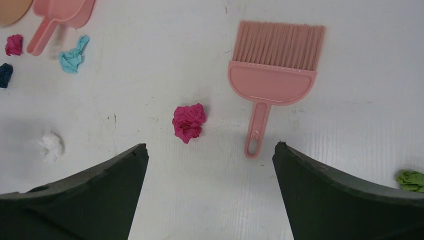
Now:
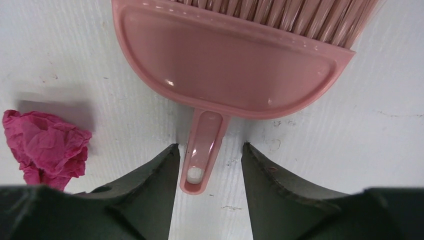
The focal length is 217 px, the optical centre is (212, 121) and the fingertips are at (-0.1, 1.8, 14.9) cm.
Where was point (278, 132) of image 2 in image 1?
[295, 116]
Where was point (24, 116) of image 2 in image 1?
[182, 107]
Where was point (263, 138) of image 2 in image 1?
[288, 120]
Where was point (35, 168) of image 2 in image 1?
[181, 128]
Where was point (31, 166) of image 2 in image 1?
[180, 128]
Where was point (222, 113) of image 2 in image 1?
[266, 102]
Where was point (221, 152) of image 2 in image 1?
[268, 127]
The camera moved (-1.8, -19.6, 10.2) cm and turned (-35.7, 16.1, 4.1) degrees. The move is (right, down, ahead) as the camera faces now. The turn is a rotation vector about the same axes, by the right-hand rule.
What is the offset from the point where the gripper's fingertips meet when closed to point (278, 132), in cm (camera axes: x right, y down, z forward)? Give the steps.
Match in image 1: (295, 116)
Lens distortion: small
Without the rotation = (295, 116) rotated by (35.7, -16.1, -4.1) degrees = (234, -42)
Shift in y = -42 - 132 = -174 px
Pixels from centre = -42 - 121 = -163 px
Depth = (focal length * move down - pixels from centre * move ahead) / shift = (217 * (-19.6) - (-163) * 10.2) / (-174) = (-4253.2 - (-1662.6)) / (-174) = -2590.6 / (-174) = 14.9 cm
Right of the camera = (x - centre x) * depth / focal length = (278 - 212) * 14.9 / 217 = 4.5 cm
Down from the camera = (y - centre y) * depth / focal length = (132 - 121) * 14.9 / 217 = 0.8 cm
Offset = (right, down, depth) - fingertips = (4.5, 0.8, 14.9) - (-0.1, 1.8, 14.9) = (4.6, -1.0, 0.0) cm
Is that point where the fingertips would close? maybe
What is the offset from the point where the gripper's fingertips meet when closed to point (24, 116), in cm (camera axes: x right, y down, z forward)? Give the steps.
Match in image 1: (182, 107)
Lens distortion: small
Without the rotation = (182, 107) rotated by (35.7, -16.1, -4.1) degrees = (85, -63)
Shift in y = -63 - 116 = -179 px
Pixels from centre = -63 - 121 = -184 px
Depth = (focal length * move down - pixels from centre * move ahead) / shift = (217 * (-19.6) - (-184) * 10.2) / (-179) = (-4253.2 - (-1876.8)) / (-179) = -2376.4 / (-179) = 13.3 cm
Right of the camera ~ -11.7 cm
Down from the camera ~ -0.3 cm
Offset = (right, down, depth) - fingertips = (-11.7, -0.3, 13.3) - (-0.1, 1.8, 14.9) = (-11.6, -2.1, -1.6) cm
Is that point where the fingertips would close? no
